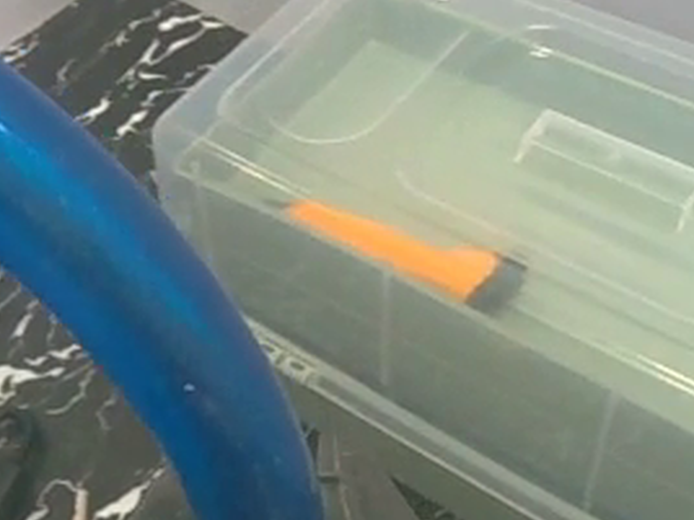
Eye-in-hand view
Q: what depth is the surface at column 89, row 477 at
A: Looks like 0.657 m.
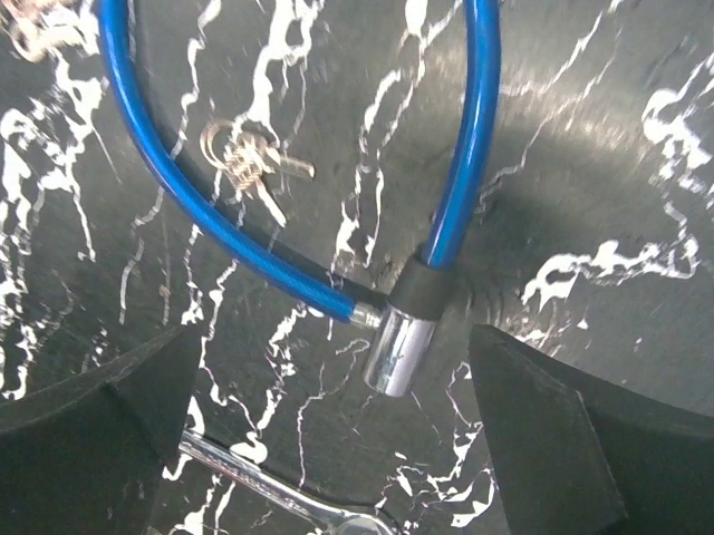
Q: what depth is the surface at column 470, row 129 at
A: Looks like 0.186 m.
